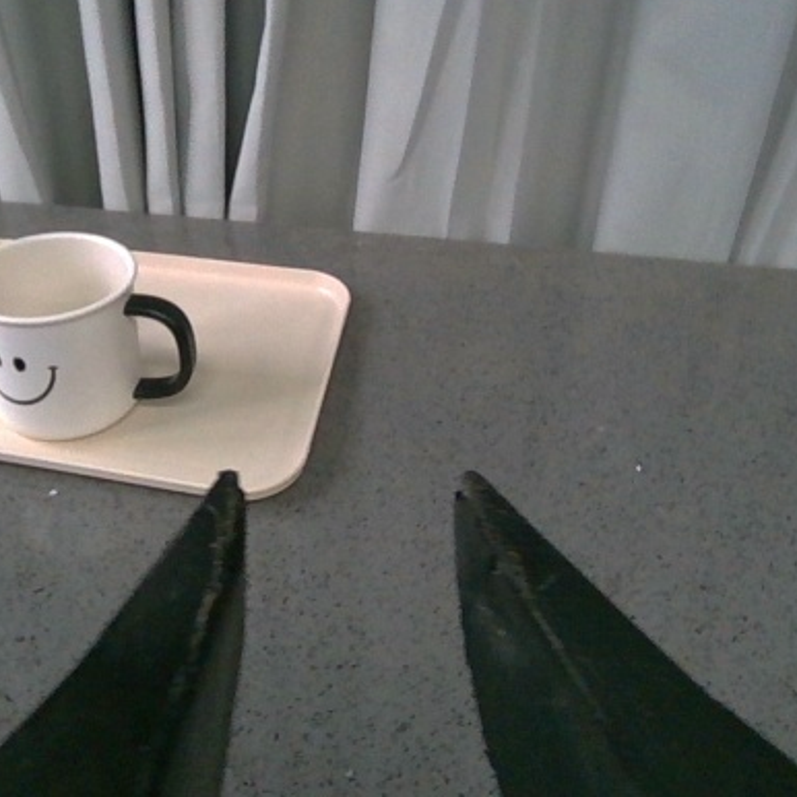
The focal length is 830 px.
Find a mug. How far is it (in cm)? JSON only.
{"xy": [56, 383], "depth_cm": 43.3}
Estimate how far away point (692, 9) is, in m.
0.527
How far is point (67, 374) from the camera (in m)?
0.431
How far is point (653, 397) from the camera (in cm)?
49.6
